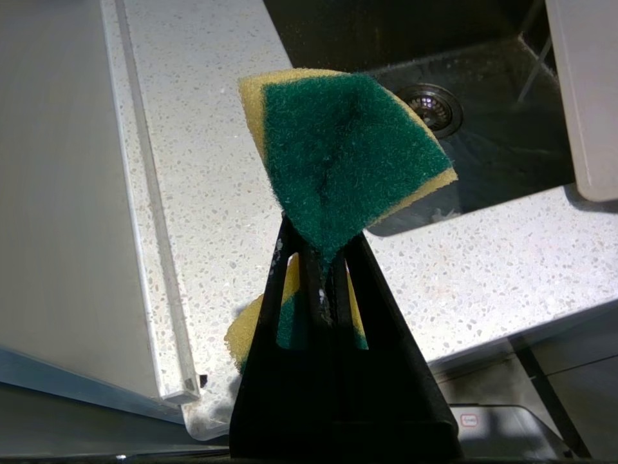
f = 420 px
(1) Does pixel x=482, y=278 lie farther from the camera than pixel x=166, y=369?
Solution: Yes.
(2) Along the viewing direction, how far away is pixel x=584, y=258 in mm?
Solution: About 322 mm.
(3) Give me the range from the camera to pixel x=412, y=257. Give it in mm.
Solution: About 313 mm.
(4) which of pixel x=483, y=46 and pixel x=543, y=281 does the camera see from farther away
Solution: Pixel x=483, y=46.
